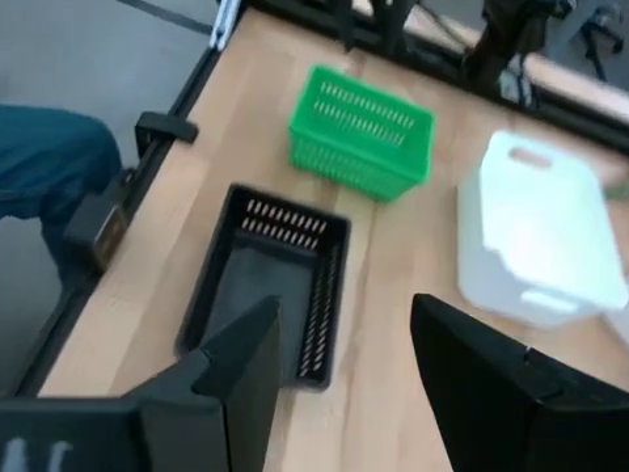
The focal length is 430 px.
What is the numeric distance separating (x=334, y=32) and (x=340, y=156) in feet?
0.876

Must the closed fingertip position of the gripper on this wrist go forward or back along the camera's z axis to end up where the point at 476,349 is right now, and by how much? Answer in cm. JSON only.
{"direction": "back", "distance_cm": 3.5}

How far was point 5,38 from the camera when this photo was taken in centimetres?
146.5

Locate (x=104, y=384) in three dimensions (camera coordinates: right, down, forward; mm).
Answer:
(-157, 111, 310)

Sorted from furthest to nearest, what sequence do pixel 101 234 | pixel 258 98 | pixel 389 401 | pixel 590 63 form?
1. pixel 590 63
2. pixel 258 98
3. pixel 389 401
4. pixel 101 234

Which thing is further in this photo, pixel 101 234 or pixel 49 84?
pixel 49 84

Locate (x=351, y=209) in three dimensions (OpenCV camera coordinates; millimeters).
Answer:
(40, -29, 461)

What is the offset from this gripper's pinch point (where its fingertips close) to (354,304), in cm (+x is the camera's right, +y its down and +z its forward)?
(2.9, 4.6, 29.3)

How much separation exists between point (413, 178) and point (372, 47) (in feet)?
0.896

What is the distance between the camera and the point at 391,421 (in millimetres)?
357

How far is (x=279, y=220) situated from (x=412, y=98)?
1.035 ft

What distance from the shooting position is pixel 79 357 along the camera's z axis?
0.315m

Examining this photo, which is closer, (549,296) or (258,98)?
(549,296)

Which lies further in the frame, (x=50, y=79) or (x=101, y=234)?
(x=50, y=79)

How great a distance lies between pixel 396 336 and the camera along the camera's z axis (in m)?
0.398

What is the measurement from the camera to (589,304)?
1.287 ft

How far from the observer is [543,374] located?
0.065 meters

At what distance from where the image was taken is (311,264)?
0.406m

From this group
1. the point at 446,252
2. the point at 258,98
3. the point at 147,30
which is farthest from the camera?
the point at 147,30

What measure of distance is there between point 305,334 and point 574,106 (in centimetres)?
58.9

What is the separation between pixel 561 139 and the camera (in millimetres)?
640

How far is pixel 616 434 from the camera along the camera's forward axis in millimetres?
45

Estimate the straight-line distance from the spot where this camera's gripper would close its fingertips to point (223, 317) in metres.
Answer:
0.267

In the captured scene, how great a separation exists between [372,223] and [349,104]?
147 millimetres

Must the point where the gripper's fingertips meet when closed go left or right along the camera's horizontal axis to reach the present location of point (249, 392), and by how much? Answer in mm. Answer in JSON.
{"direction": "left", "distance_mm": 19}

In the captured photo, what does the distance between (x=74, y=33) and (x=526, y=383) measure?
1.937 m

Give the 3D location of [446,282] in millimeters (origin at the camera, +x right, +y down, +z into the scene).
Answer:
(138, 49, 447)
